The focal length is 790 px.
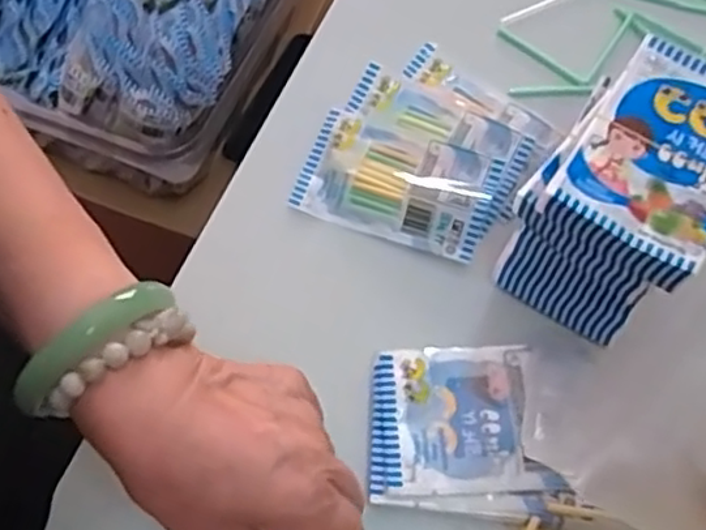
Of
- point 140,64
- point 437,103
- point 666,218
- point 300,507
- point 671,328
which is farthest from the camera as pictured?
point 140,64

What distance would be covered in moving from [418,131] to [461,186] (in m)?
0.043

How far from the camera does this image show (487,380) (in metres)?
0.392

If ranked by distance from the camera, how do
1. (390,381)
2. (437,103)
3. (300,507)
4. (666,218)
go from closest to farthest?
(300,507) → (666,218) → (390,381) → (437,103)

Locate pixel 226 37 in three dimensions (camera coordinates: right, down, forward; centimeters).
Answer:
(-9.3, -16.7, 57.8)

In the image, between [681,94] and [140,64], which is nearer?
[681,94]

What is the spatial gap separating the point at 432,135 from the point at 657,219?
14.3cm

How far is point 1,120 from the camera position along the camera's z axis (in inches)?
14.07

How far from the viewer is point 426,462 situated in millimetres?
374

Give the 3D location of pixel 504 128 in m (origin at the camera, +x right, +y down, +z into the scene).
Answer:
(0.084, -0.076, 0.447)

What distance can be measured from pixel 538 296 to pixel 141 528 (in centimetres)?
22.8

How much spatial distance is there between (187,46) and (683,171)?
362 mm

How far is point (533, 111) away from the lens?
46.4 centimetres

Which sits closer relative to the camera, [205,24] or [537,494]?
[537,494]

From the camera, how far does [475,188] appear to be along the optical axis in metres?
0.428

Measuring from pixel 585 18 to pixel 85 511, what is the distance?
400mm

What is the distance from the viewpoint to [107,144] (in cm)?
58.4

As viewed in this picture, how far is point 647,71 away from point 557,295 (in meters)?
0.115

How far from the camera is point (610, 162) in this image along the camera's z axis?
35.4 centimetres

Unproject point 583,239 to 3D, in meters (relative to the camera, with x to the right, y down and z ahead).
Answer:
(0.102, -0.011, 0.357)

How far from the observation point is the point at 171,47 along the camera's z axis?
568 millimetres

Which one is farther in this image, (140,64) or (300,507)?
(140,64)

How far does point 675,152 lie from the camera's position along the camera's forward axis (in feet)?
1.182
